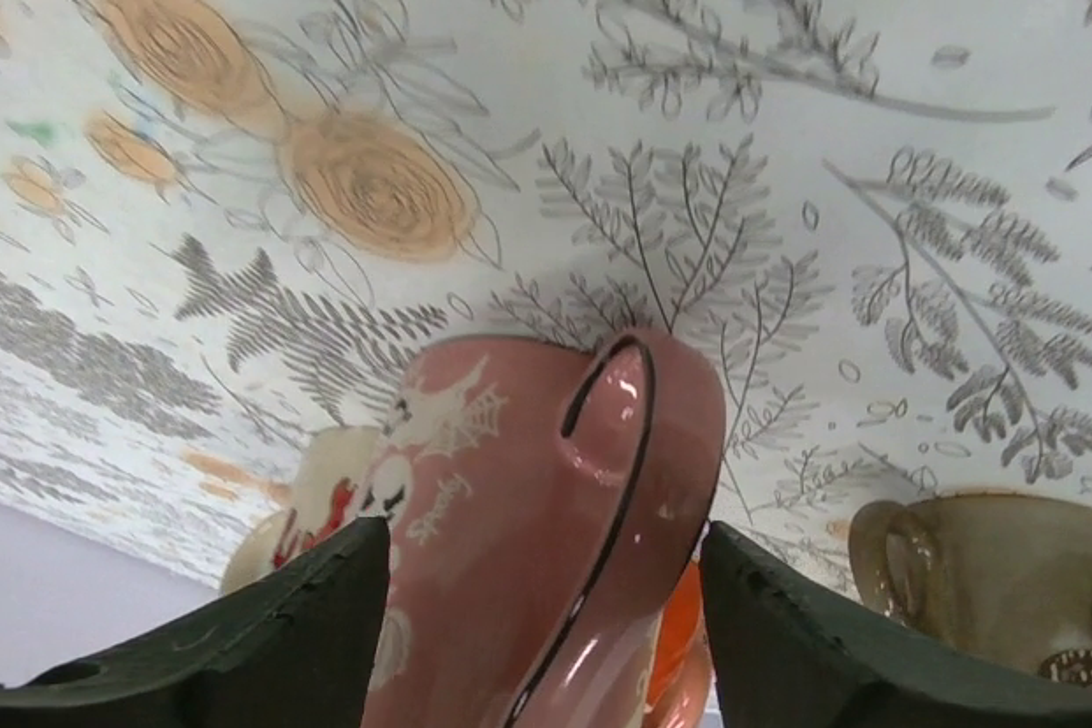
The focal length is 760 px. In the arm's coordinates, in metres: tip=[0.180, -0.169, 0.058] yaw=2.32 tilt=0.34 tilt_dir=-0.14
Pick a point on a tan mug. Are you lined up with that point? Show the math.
Tan mug: pixel (1017, 572)
Spot straight below the gripper: (572, 420)
Error right in the image ~ 0.110 m
Error up in the image ~ -0.036 m
Image right, in the arm's axes = (cos(yaw), sin(yaw)) = (cos(2.32), sin(2.32)) = (-0.681, 0.732)
Image up, in the arm's axes = (-sin(yaw), cos(yaw)) = (-0.732, -0.681)
Move = error right * image right + error up * image up = 0.110 * (-0.681, 0.732) + (-0.036) * (-0.732, -0.681) = (-0.049, 0.105) m
New position = tip + move = (0.180, -0.169) + (-0.049, 0.105) = (0.131, -0.064) m
Distance to move = sqrt((-0.049)**2 + 0.105**2) = 0.116 m
Lined up (within 0.02 m)? 0.116 >= 0.02, so no
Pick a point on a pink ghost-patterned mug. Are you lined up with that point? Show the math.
Pink ghost-patterned mug: pixel (507, 598)
Spot straight below the gripper: (572, 420)
Error right in the image ~ -0.004 m
Error up in the image ~ -0.010 m
Image right, in the arm's axes = (cos(yaw), sin(yaw)) = (cos(2.32), sin(2.32)) = (-0.681, 0.732)
Image up, in the arm's axes = (-sin(yaw), cos(yaw)) = (-0.732, -0.681)
Move = error right * image right + error up * image up = -0.004 * (-0.681, 0.732) + (-0.010) * (-0.732, -0.681) = (0.010, 0.004) m
New position = tip + move = (0.180, -0.169) + (0.010, 0.004) = (0.190, -0.165) m
Distance to move = sqrt(0.010**2 + 0.004**2) = 0.011 m
Lined up (within 0.02 m)? 0.011 < 0.02, so yes
